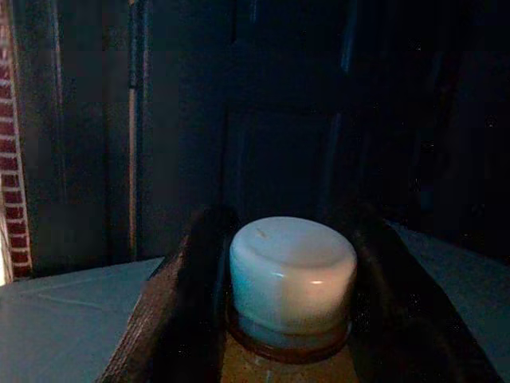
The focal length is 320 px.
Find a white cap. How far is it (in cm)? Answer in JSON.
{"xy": [292, 271], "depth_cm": 6.4}
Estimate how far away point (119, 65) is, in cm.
35.3
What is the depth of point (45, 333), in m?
0.294
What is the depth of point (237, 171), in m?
0.473
